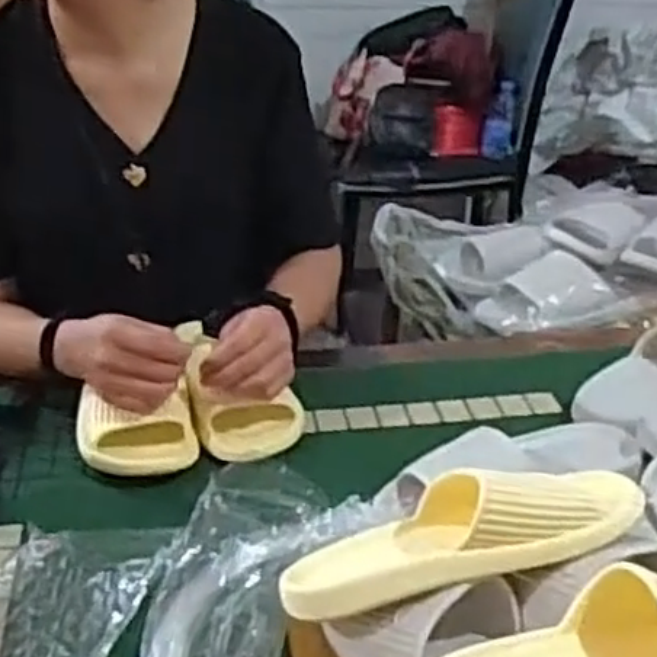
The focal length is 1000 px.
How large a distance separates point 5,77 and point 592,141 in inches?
77.45

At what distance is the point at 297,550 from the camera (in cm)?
74.1

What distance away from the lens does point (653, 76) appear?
272.1 cm

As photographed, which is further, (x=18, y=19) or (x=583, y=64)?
(x=583, y=64)

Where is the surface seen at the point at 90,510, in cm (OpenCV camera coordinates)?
(-21.2, 16.3, 88.4)

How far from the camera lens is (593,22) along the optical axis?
270.4 centimetres

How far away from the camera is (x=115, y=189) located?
105.5cm

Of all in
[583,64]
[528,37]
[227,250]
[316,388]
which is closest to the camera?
[316,388]

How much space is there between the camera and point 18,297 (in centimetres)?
109.0

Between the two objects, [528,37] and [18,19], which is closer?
[18,19]

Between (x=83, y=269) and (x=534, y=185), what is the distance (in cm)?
191.8

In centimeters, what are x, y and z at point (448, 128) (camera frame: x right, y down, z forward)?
(30.8, -51.5, 260.1)

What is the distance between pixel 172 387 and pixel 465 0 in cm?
212.0

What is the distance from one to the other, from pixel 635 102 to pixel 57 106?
6.662ft

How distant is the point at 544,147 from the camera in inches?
109.84

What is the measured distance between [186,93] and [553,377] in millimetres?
487

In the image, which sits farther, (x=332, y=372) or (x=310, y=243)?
(x=310, y=243)

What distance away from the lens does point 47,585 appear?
72.3cm

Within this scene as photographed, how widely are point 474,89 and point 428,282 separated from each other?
4.621 feet

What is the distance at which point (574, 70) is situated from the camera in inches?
108.35

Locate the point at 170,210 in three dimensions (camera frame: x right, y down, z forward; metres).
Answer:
(-0.169, -0.127, 1.071)

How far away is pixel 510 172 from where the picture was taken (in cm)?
258.7

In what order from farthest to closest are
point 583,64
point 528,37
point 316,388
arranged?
point 583,64 > point 528,37 > point 316,388
